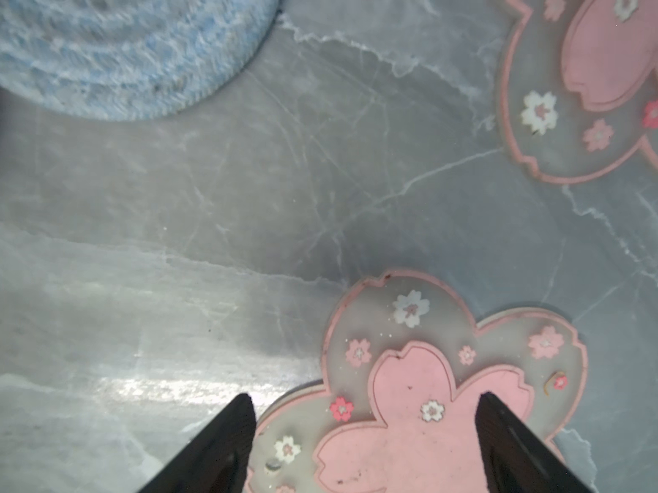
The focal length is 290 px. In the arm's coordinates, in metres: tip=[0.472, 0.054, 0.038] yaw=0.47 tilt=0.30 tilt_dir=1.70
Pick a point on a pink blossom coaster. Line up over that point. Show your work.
Pink blossom coaster: pixel (367, 439)
Where the gripper would land: (356, 365)
Gap right in the picture ≈ 0.005 m
Gap up in the picture ≈ -0.034 m
Picture right, in the arm's axes = (cos(yaw), sin(yaw)) = (cos(0.47), sin(0.47)) = (0.892, 0.453)
Picture up, in the arm's axes = (-sin(yaw), cos(yaw)) = (-0.453, 0.892)
Move = gap right × picture right + gap up × picture up = 0.005 × (0.892, 0.453) + (-0.034) × (-0.453, 0.892) = (0.020, -0.028) m
New position = tip + move = (0.472, 0.054) + (0.020, -0.028) = (0.492, 0.026) m
Distance to move = √(0.020² + (-0.028)²) = 0.034 m
Lined up already (within 0.02 m)? 0.034 ≥ 0.02, so no
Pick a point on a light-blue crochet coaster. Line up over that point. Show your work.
Light-blue crochet coaster: pixel (116, 60)
Where the gripper would land: (356, 365)
Gap right in the picture ≈ -0.071 m
Gap up in the picture ≈ 0.102 m
Picture right, in the arm's axes = (cos(yaw), sin(yaw)) = (cos(0.47), sin(0.47)) = (0.892, 0.453)
Picture up, in the arm's axes = (-sin(yaw), cos(yaw)) = (-0.453, 0.892)
Move = gap right × picture right + gap up × picture up = -0.071 × (0.892, 0.453) + 0.102 × (-0.453, 0.892) = (-0.110, 0.059) m
New position = tip + move = (0.472, 0.054) + (-0.110, 0.059) = (0.362, 0.113) m
Distance to move = √((-0.110)² + 0.059²) = 0.125 m
Lined up already (within 0.02 m)? 0.125 ≥ 0.02, so no
